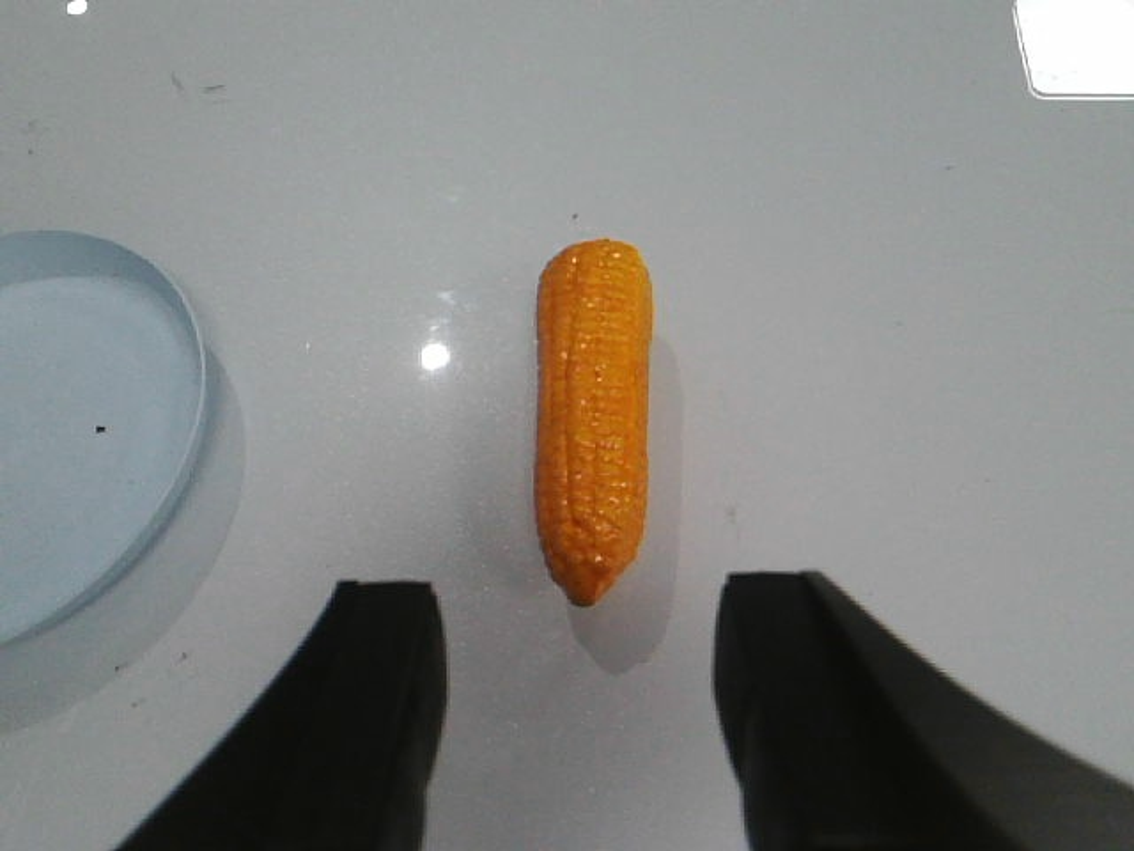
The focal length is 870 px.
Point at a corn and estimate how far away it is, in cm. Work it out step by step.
Pixel: (596, 302)
Edges: (591, 603), (595, 242)
Apparent size = sqrt((595 - 591)^2 + (603 - 242)^2) = 361 px
Real size ≈ 13.2 cm
Depth = focal length * real size / apparent size = 870 * 13.2 / 361 = 31.8 cm
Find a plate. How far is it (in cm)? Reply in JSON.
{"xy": [103, 389], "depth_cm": 36.1}
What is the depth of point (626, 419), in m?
0.30
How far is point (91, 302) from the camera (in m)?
0.38
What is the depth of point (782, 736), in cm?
8.5
